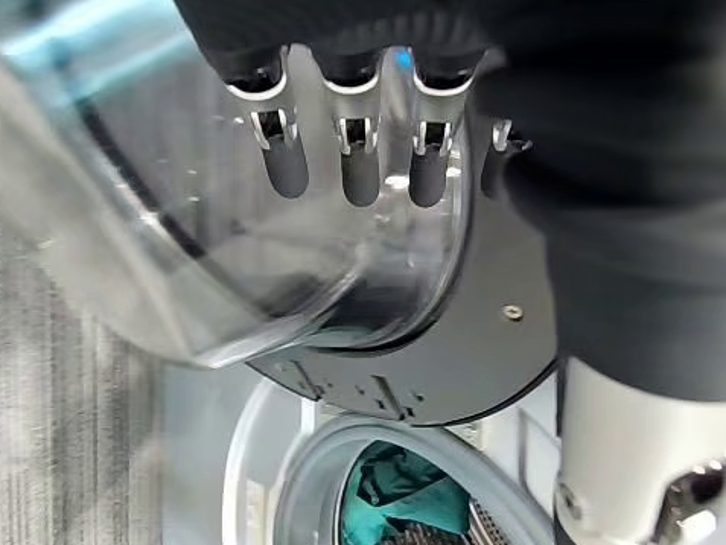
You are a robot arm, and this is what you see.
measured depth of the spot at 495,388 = 246mm
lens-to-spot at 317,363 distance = 338mm
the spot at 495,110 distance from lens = 69mm
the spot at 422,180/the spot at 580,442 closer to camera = The spot at 580,442
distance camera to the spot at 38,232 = 325mm
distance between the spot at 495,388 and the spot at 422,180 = 130mm
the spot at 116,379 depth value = 613mm
